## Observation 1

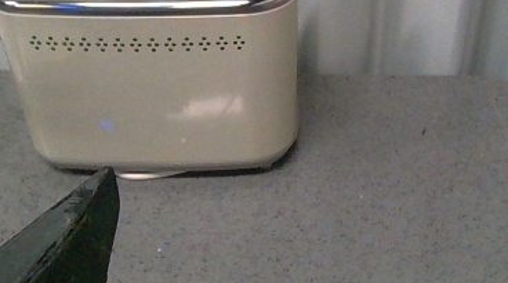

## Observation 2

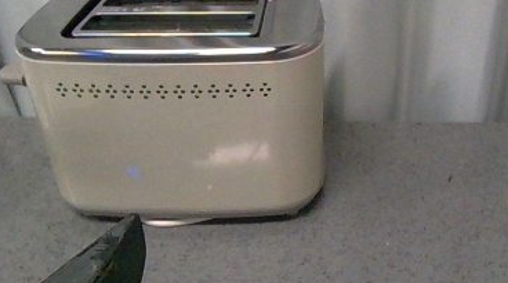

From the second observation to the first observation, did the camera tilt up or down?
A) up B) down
B)

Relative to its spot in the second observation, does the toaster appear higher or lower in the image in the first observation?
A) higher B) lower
A)

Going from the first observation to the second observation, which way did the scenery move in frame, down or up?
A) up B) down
B)

